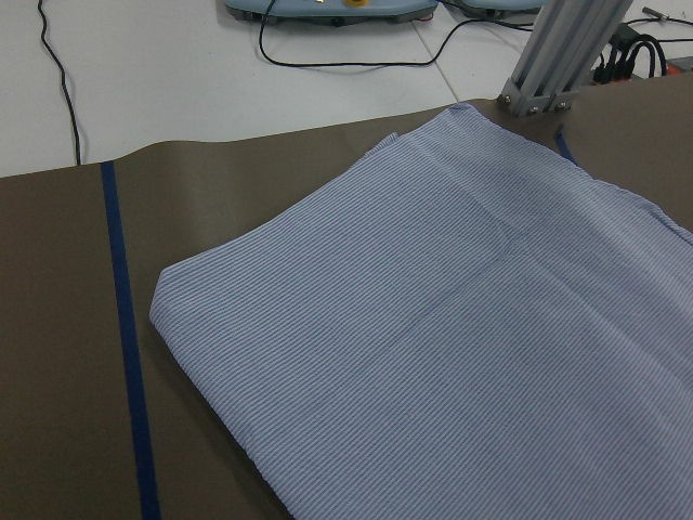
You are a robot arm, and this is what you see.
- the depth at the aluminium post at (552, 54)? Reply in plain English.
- Looking through the camera, the aluminium post at (552, 54) is about 0.427 meters away.
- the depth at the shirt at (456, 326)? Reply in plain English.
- Looking through the camera, the shirt at (456, 326) is about 0.365 meters away.
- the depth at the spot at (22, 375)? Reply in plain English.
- Looking through the camera, the spot at (22, 375) is about 0.317 meters away.
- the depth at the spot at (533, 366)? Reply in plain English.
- Looking through the camera, the spot at (533, 366) is about 0.354 meters away.
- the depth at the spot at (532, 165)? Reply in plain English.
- Looking through the camera, the spot at (532, 165) is about 0.454 meters away.
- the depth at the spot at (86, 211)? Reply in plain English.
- Looking through the camera, the spot at (86, 211) is about 0.382 meters away.
